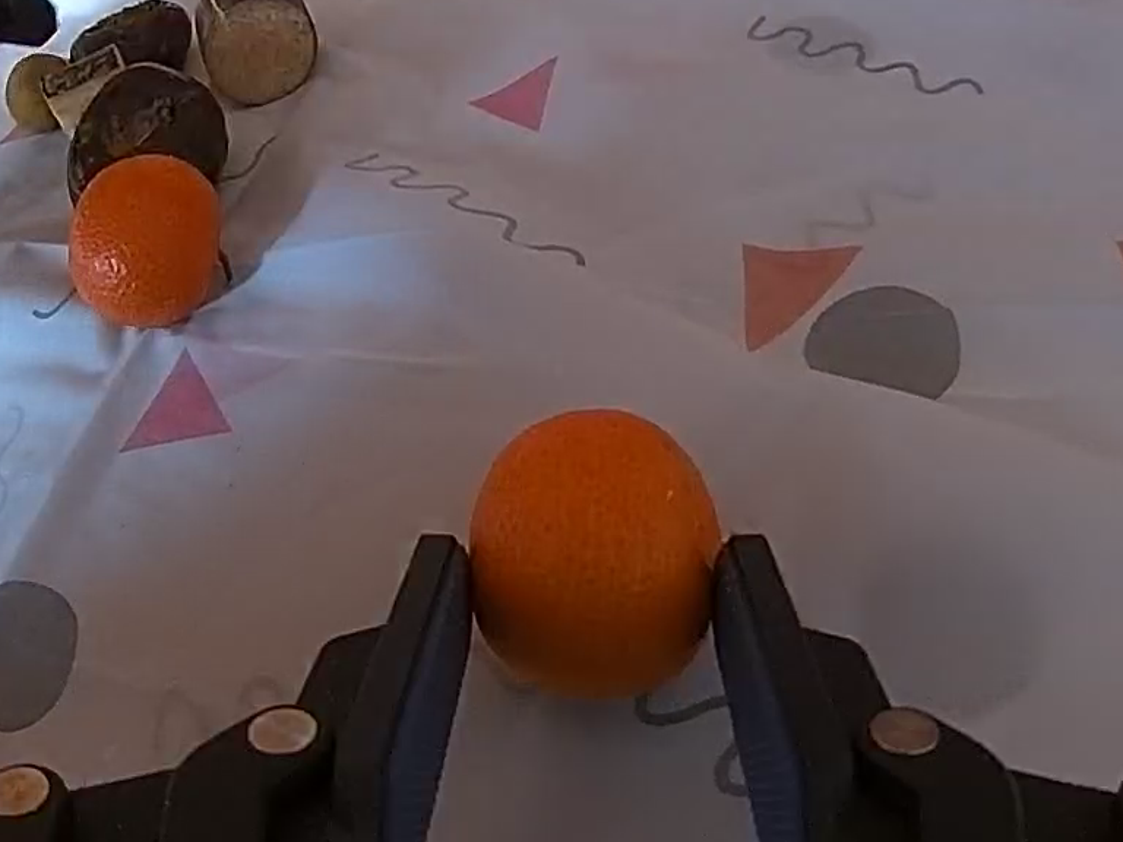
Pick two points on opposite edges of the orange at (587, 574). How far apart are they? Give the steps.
Real span ~ 4.0 cm
Edges: (563, 696), (621, 411)
Span in pixels = sqrt((621 - 563)**2 + (696 - 411)**2) = 291 px
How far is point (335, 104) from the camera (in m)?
0.244
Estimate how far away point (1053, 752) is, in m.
0.107
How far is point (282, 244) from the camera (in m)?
0.206
